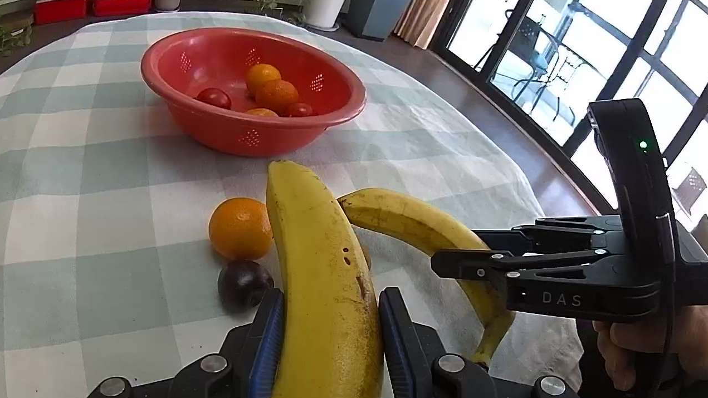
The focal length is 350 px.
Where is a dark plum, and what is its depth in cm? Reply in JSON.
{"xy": [245, 283], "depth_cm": 18.4}
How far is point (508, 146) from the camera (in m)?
1.774
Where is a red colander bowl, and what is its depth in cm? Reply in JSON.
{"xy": [342, 112], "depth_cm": 26.2}
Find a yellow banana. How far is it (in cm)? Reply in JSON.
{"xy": [326, 321], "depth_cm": 11.1}
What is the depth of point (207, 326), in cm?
17.5
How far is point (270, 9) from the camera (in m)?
1.722
